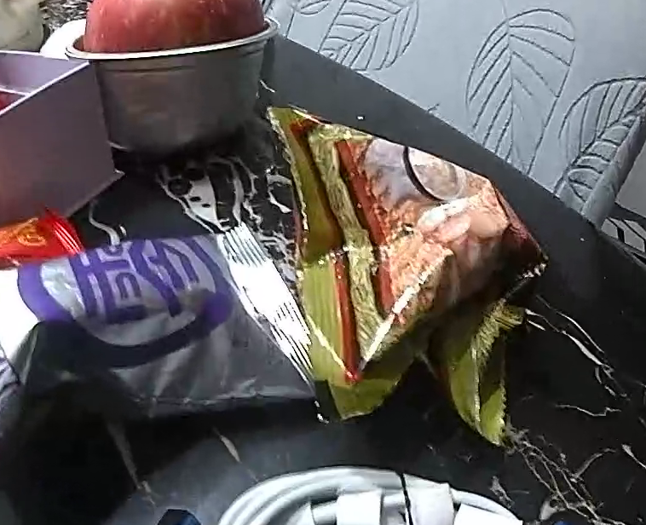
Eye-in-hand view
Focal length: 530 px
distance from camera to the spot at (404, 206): 13 centimetres.
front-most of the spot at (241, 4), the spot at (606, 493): The spot at (606, 493).
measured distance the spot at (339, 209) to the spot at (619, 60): 28 centimetres.
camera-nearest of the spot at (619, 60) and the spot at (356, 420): The spot at (356, 420).
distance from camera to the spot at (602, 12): 30 centimetres.
